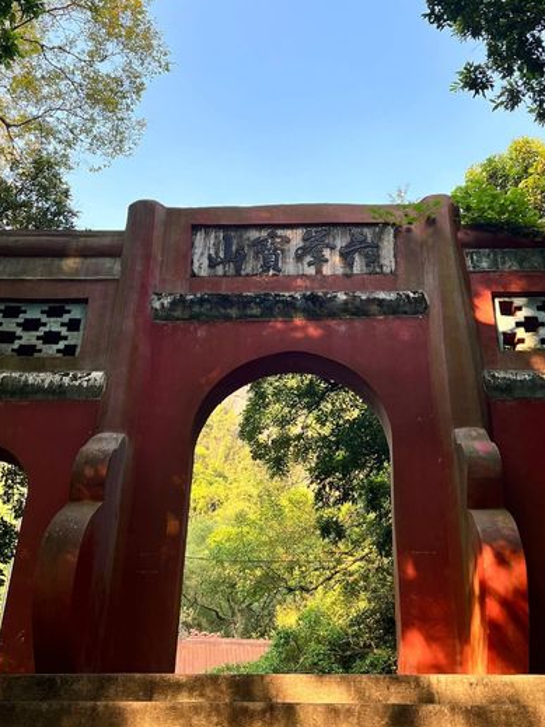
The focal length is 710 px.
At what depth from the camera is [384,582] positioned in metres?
13.8

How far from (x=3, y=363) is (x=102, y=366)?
99 cm

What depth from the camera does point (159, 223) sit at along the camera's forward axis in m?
7.61

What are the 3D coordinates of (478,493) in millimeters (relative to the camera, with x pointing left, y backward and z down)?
(-1657, -5752, 1033)

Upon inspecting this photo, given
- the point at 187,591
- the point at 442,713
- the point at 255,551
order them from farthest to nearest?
the point at 187,591 > the point at 255,551 > the point at 442,713

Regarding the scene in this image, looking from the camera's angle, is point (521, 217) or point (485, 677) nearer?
point (485, 677)

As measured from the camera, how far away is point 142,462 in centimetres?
670

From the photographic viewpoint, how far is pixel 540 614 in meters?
5.92

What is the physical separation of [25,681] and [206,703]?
1252 millimetres

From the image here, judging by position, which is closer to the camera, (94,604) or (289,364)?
(94,604)

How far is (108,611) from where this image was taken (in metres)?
6.10

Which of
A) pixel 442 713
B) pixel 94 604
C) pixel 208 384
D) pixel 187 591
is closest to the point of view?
pixel 442 713

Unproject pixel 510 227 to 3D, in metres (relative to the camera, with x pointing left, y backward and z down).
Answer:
(-2.50, -7.24, -1.43)

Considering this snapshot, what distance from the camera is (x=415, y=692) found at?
4.24 meters

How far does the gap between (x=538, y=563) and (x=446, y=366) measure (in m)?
1.84

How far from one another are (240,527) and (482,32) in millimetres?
17885

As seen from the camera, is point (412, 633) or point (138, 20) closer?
point (412, 633)

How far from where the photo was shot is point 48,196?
1219cm

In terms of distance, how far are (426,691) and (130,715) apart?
1659 millimetres

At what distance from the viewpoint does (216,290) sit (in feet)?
24.3

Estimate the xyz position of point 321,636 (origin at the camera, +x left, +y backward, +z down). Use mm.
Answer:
(-961, -14142, 5187)

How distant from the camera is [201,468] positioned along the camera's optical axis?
2996cm

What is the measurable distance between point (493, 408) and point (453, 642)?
2060 mm
